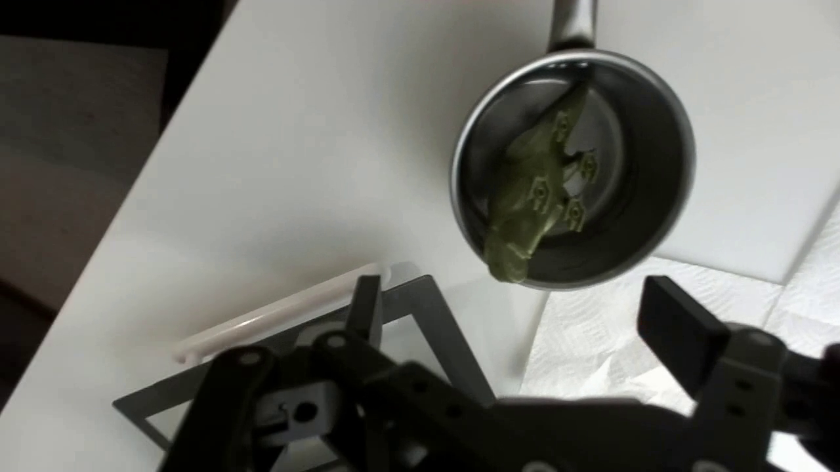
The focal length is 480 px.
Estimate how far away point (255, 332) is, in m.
0.388
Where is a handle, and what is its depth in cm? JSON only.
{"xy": [569, 21], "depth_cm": 27.7}
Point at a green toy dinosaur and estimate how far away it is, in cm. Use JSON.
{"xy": [532, 202], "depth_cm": 30.3}
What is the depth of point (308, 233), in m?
0.402
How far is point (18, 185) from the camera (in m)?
1.174
